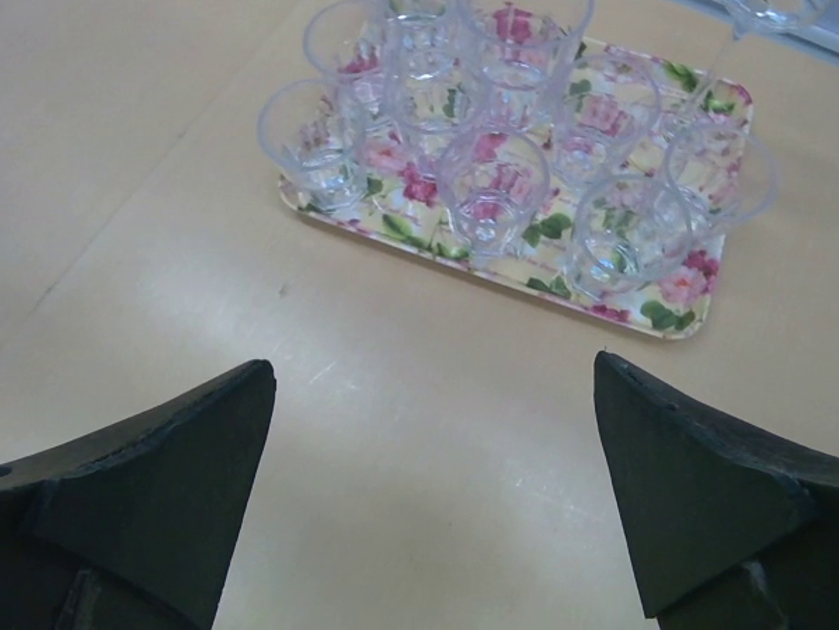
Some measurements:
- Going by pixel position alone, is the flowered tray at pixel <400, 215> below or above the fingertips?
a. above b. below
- a
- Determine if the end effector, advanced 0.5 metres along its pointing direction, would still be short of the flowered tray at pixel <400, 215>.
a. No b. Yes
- a
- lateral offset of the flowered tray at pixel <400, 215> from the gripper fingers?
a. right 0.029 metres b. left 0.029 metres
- b
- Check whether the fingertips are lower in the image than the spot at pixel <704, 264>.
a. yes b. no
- a
